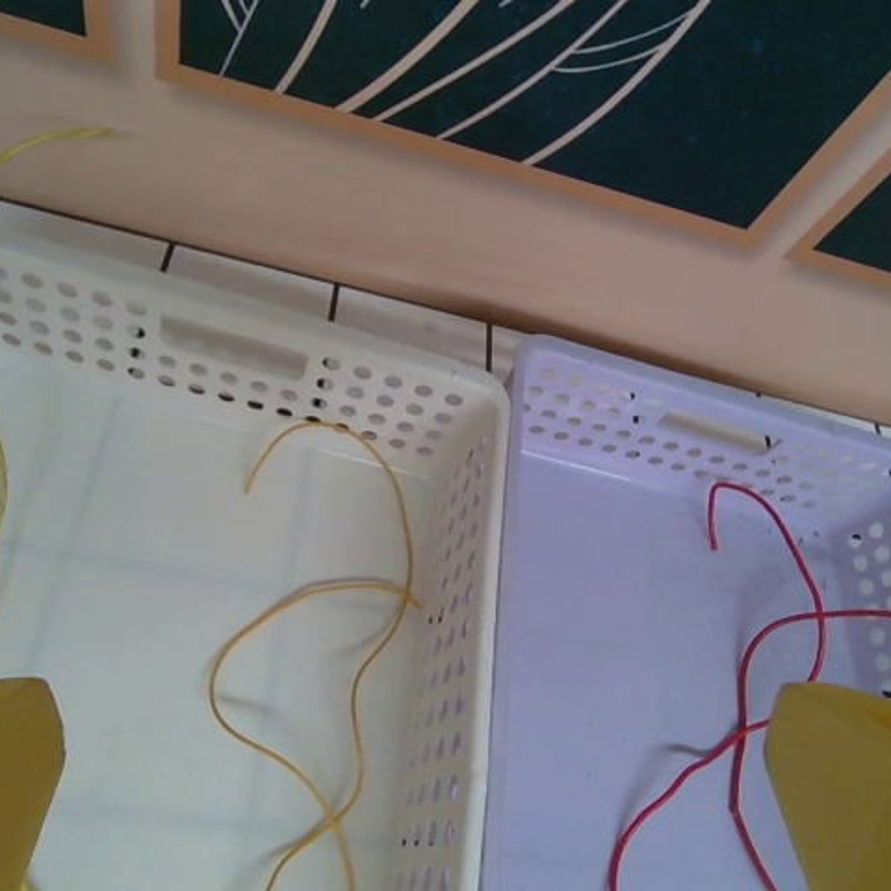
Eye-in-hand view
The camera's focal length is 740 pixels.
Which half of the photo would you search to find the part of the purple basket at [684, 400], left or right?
Right.
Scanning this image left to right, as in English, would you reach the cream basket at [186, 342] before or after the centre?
Before.
